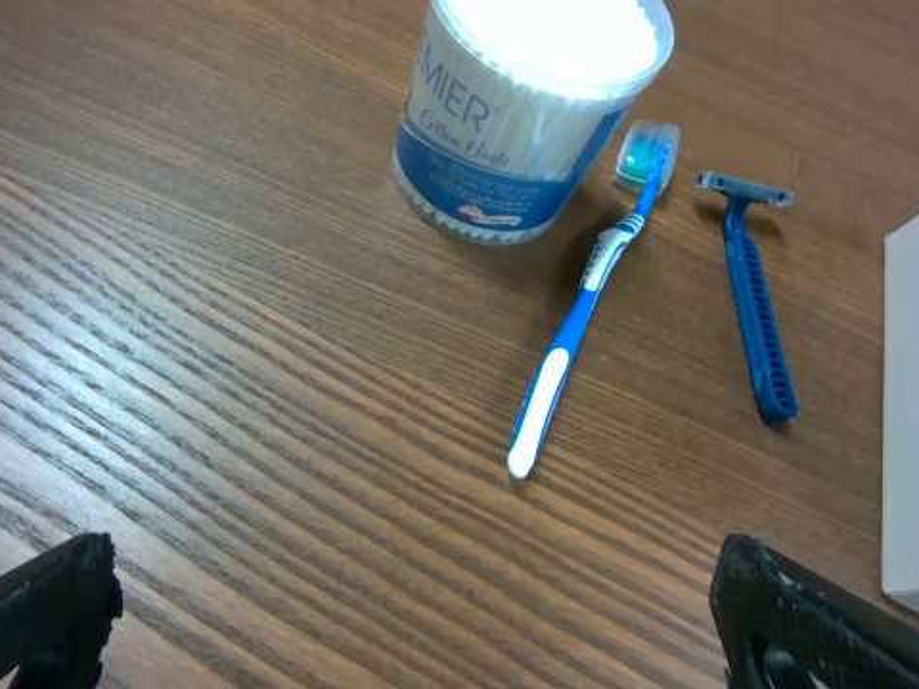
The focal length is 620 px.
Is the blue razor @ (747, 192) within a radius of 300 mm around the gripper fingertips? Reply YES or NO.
YES
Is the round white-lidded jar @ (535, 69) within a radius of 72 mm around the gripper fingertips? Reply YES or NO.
NO
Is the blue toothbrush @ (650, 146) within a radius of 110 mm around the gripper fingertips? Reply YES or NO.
NO
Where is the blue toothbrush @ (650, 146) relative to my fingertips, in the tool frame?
105 mm to the right; 30 mm up; 223 mm forward
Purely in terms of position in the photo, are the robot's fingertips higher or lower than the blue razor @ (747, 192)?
lower
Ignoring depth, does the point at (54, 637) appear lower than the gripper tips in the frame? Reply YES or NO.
YES
